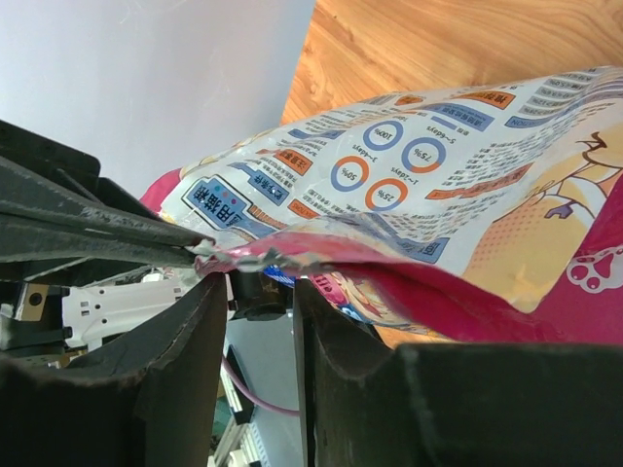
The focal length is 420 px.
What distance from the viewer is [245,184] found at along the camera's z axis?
28.5cm

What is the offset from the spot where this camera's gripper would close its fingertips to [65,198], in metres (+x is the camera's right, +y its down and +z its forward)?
(-0.060, -0.028, -0.020)

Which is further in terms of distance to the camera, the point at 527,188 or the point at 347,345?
the point at 527,188

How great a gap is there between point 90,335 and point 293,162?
32.2cm

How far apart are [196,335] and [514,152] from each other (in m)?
0.17

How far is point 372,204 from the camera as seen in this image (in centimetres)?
24.2

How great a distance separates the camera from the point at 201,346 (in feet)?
0.33

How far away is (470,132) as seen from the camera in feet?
0.80

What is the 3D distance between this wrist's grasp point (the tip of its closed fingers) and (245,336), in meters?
0.78

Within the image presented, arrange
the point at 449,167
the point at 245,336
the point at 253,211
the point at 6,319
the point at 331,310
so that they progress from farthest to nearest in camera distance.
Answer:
the point at 245,336 > the point at 6,319 > the point at 253,211 > the point at 449,167 > the point at 331,310

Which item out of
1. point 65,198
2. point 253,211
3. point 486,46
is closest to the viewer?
point 65,198

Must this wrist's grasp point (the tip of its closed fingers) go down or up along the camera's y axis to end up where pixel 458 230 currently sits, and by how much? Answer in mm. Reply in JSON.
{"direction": "up", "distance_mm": 18}

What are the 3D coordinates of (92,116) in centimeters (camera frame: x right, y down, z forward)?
(-33.9, -18.2, 61.6)

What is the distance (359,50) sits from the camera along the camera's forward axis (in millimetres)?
520

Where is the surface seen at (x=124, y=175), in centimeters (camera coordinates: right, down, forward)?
(-33.2, -10.3, 71.1)

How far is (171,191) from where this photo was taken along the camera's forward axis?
0.31m

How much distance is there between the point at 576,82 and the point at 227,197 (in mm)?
213

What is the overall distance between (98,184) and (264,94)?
59.0 cm

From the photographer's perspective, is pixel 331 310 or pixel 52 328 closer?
pixel 331 310

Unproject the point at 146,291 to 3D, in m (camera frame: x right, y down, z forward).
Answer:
(-0.195, 0.068, 0.476)

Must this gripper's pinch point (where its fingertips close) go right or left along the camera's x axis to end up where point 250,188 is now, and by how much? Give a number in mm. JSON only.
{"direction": "left", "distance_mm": 23}

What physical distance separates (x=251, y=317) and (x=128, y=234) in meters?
0.41

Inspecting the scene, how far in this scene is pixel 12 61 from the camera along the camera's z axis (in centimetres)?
51.7

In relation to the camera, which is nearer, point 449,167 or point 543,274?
point 543,274

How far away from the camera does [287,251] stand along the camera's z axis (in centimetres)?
12.6

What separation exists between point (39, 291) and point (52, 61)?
1.671 ft

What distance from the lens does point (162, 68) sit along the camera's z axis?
2.015 feet
